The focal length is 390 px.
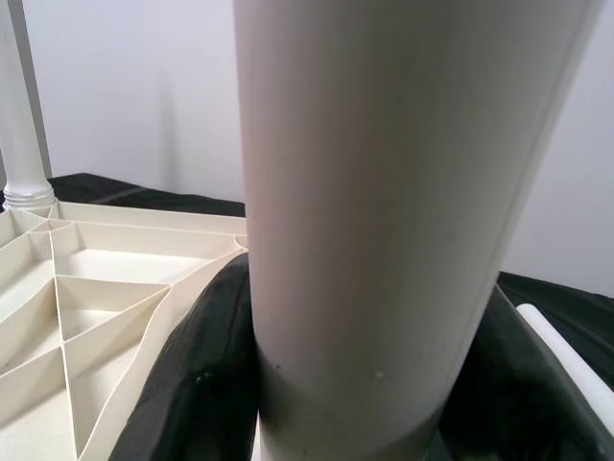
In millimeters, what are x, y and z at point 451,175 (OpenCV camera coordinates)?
(19, -7, 51)

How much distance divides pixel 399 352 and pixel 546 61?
1.62 inches

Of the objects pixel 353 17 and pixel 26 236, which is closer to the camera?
pixel 353 17

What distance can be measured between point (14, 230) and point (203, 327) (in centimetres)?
48.4

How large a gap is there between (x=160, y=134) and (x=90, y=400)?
47.1 centimetres

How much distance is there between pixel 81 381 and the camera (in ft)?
0.989

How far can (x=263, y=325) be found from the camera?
0.198ft

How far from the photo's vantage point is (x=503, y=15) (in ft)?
0.139

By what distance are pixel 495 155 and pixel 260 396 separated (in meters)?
0.053

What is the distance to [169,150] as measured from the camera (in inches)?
25.94

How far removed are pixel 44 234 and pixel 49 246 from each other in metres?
0.015

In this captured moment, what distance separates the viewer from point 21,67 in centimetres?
39.5

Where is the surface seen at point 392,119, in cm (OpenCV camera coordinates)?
(1.1, -1.3, 4.9)

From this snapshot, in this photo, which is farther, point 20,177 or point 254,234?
point 20,177

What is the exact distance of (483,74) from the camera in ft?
0.149

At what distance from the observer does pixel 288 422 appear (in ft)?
0.209

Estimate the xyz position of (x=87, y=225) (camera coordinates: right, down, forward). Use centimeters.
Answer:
(-26.5, -0.2, 47.2)

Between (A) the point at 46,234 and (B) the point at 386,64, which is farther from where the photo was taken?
(A) the point at 46,234

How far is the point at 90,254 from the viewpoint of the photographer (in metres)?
0.474

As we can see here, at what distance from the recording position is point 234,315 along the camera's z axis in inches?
2.46
